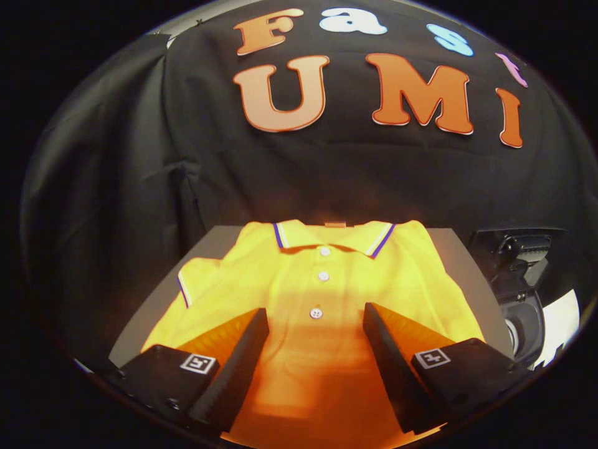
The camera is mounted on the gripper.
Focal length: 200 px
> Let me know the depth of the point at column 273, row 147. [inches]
25.1 inches
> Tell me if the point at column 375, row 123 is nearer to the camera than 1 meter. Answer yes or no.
yes
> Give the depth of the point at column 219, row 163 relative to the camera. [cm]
70.1 centimeters
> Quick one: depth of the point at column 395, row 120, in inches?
19.3 inches
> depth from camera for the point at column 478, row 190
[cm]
52.9 centimeters
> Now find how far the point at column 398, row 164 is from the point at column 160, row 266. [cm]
96.7 centimeters
